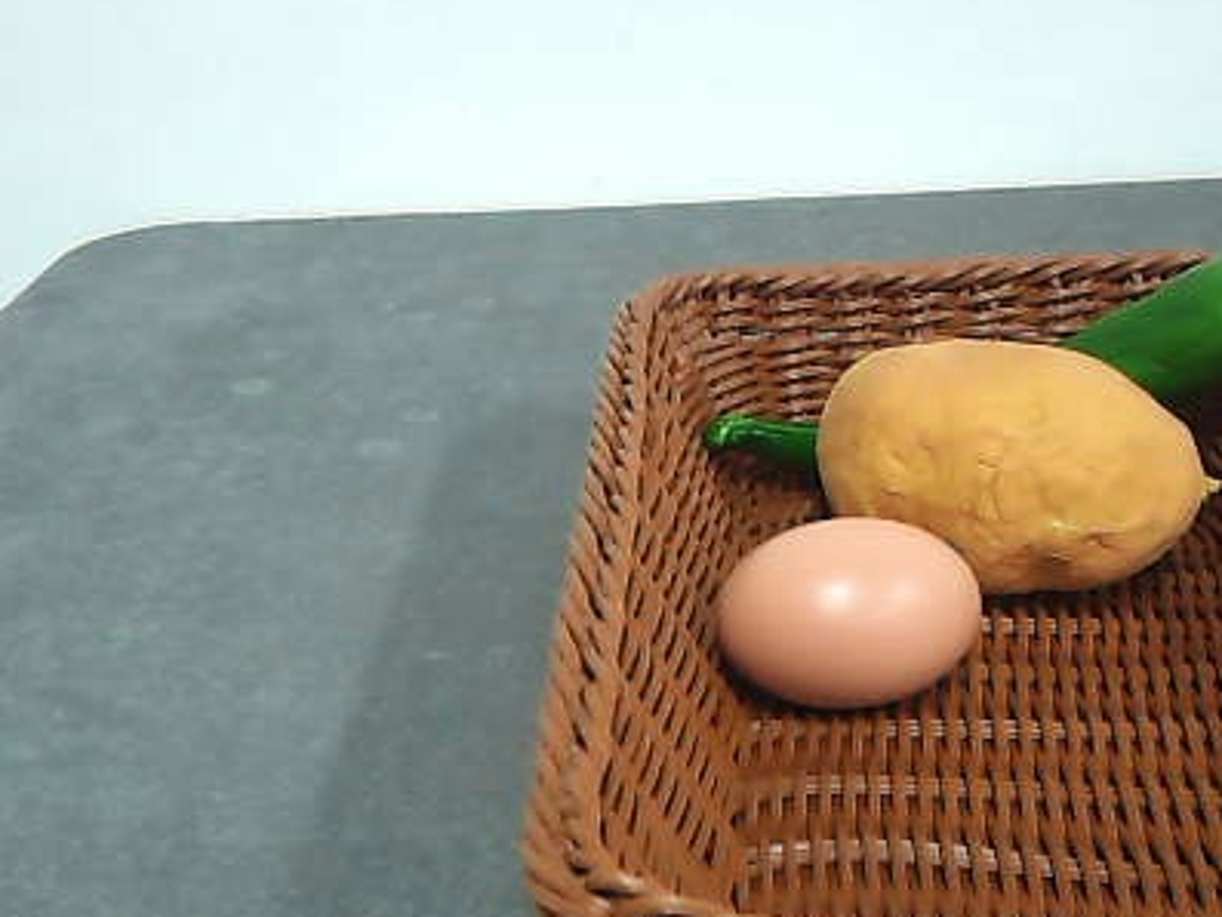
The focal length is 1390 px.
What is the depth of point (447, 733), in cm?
34.3
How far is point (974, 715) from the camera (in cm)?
32.1
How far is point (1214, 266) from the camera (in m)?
0.38
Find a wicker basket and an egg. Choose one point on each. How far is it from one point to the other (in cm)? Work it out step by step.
Wicker basket: pixel (1217, 841), depth ~ 28.4 cm
Egg: pixel (854, 610), depth ~ 30.0 cm
Gap across the image ~ 8.5 cm
Depth gap = 30.0 - 28.4 = 1.6 cm
Total distance = sqrt(gap across the image**2 + depth gap**2) = sqrt(8.5**2 + 1.6**2) = 8.6 cm
